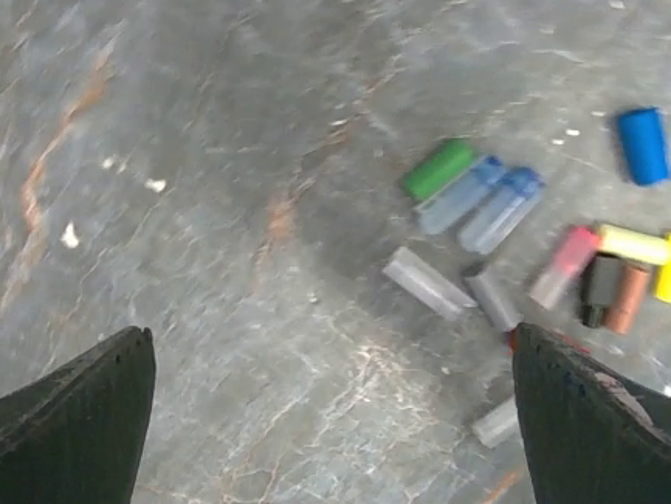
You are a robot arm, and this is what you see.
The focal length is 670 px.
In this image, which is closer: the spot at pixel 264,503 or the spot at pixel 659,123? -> The spot at pixel 659,123
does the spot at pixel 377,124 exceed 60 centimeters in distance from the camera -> No
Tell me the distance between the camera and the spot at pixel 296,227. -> 30.3 centimeters
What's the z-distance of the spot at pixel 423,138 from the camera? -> 29.3 centimeters
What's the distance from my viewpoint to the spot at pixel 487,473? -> 32.6 centimeters
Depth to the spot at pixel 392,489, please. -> 32.8 centimeters
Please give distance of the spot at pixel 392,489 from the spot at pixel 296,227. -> 13.8 centimeters
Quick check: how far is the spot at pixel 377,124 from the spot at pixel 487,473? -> 17.6 centimeters
